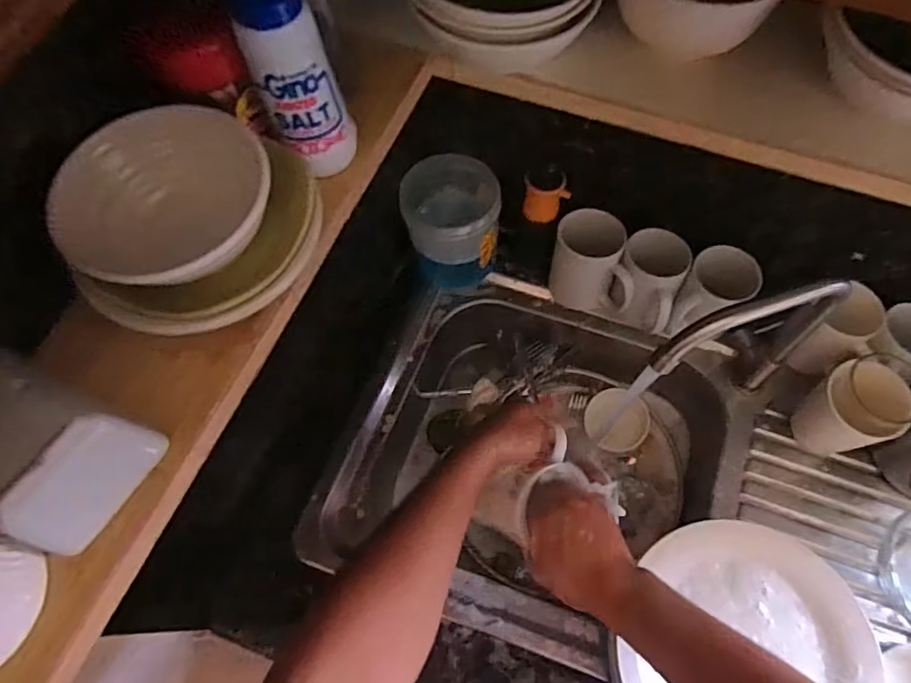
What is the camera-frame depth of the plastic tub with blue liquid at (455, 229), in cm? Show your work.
Edge pixels: (449, 153), (449, 289)
Actual size parallel to the image plane ≈ 16.2 cm
Apparent size = 289 - 153 = 136 px
Focal length ≈ 550 px
Depth = focal length × actual size / apparent size = 550 × 16.2 / 136 = 65.5 cm
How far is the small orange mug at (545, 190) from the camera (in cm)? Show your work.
Edge pixels: (545, 164), (545, 224)
Actual size parallel to the image plane ≈ 7.0 cm
Apparent size = 224 - 164 = 60 px
Depth = focal length × actual size / apparent size = 550 × 7.0 / 60 = 64.2 cm
